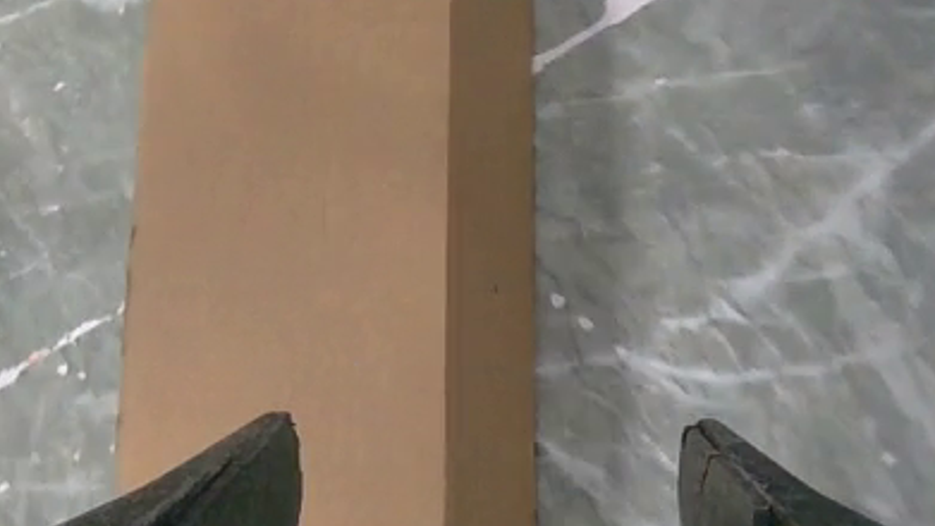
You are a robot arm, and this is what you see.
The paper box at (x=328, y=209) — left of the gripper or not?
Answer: yes
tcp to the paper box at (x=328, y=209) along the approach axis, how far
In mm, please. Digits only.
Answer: 89
